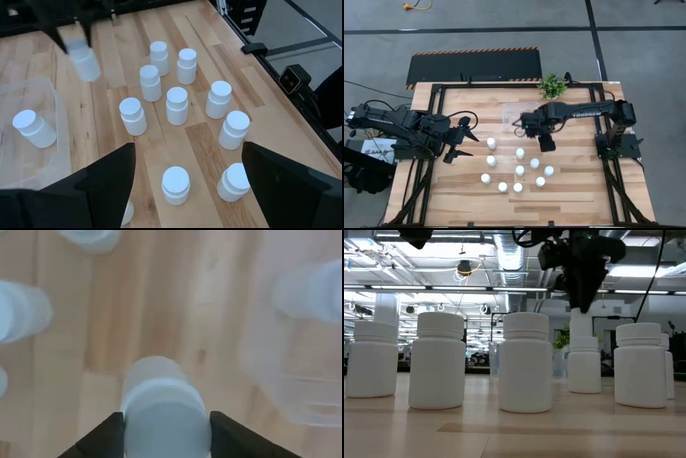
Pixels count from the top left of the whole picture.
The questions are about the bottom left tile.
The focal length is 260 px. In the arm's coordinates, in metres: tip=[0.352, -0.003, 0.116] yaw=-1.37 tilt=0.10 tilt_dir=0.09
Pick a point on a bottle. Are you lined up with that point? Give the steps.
Bottle: at (164, 422)
Where the gripper would land: (166, 421)
Gap right in the image ≈ -0.002 m
Gap up in the image ≈ 0.004 m
Image right, in the arm's axes = (cos(yaw), sin(yaw)) = (cos(-1.37), sin(-1.37)) = (0.199, -0.980)
Image up, in the arm's axes = (-sin(yaw), cos(yaw)) = (0.980, 0.199)
Move = gap right · image right + gap up · image up = -0.002 · (0.199, -0.980) + 0.004 · (0.980, 0.199) = (0.004, 0.003) m
Goal = tip + move = (0.352, -0.003) + (0.004, 0.003) = (0.356, 0.000) m
Distance to move = √(0.004² + 0.003²) = 0.005 m
Lined up (within 0.02 m)? 0.005 < 0.02, so yes
